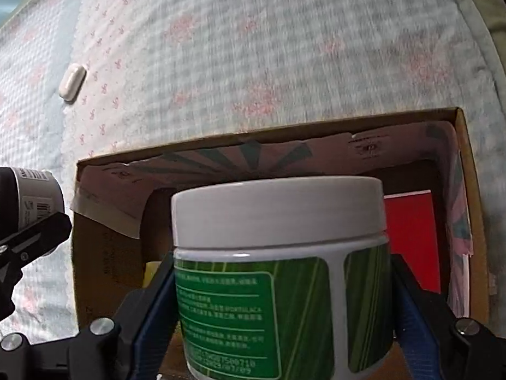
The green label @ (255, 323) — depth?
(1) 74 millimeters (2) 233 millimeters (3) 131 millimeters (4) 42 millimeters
1
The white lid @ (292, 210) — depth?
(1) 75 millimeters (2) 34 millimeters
1
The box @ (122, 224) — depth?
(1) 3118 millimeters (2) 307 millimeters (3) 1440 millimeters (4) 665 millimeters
2
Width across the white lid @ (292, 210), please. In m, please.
0.015 meters.
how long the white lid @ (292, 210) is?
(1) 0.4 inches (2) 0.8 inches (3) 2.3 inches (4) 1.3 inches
3
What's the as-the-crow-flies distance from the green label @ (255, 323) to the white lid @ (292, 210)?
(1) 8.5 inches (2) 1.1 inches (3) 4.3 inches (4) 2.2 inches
2
